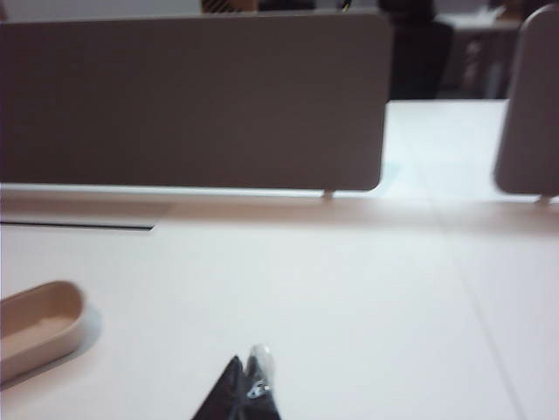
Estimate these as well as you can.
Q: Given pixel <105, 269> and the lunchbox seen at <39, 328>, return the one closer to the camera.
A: lunchbox seen at <39, 328>
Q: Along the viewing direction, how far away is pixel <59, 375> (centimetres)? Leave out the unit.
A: 46.5
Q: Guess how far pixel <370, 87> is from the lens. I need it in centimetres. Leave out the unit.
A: 68.0
